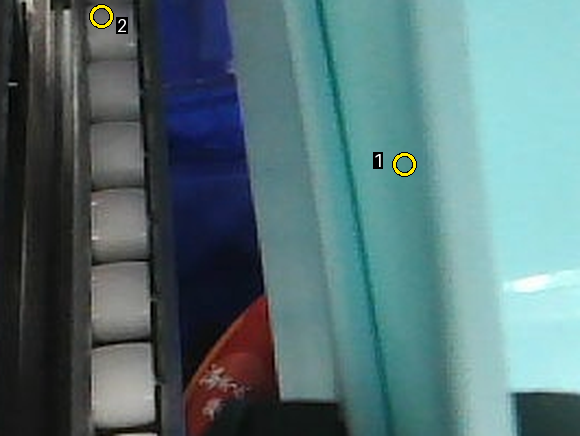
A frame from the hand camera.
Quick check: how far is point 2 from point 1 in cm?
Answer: 45 cm.
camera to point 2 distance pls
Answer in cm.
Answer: 52 cm.
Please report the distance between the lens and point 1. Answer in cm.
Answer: 9 cm.
